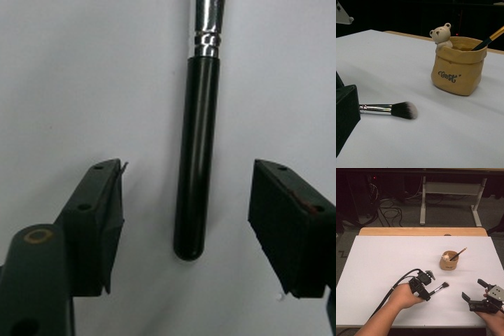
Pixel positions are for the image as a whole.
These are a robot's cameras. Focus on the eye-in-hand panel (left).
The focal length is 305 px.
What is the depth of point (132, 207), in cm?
11.8
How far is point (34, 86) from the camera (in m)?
0.111
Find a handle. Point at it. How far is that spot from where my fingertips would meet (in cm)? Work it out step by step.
Where the fingertips would meet: at (184, 188), depth ~ 11.4 cm
Handle: at (198, 140), depth ~ 10.9 cm
Forward = object depth - fingertip depth = 10.9 - 11.4 = -0.5 cm
Right of the fingertips ~ 0.4 cm
Down from the fingertips ~ -1.7 cm
Straight-line distance = sqrt(forward**2 + right**2 + down**2) = sqrt((-0.5)**2 + 0.4**2 + (-1.7)**2) = 1.8 cm
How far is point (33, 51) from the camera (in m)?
0.110
